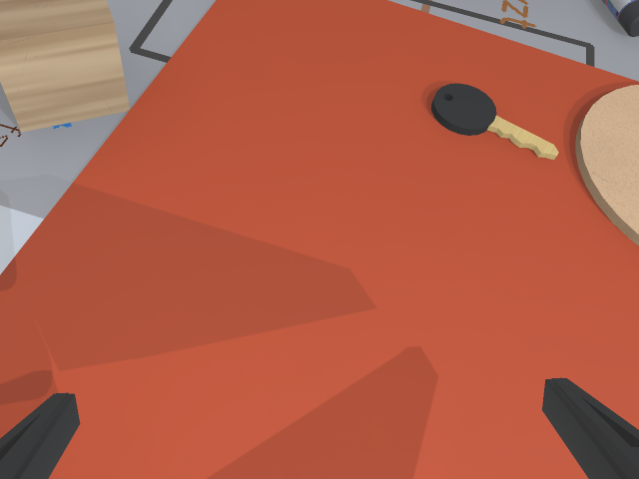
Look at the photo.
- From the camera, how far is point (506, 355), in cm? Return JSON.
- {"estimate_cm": 18.0}
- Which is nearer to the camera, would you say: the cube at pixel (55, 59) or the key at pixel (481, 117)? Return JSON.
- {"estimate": "cube"}
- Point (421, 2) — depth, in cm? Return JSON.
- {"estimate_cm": 27.4}
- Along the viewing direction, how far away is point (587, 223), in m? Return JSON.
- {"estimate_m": 0.213}
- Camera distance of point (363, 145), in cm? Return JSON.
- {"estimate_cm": 21.9}
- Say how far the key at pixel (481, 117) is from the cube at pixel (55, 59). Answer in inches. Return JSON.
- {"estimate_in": 6.1}
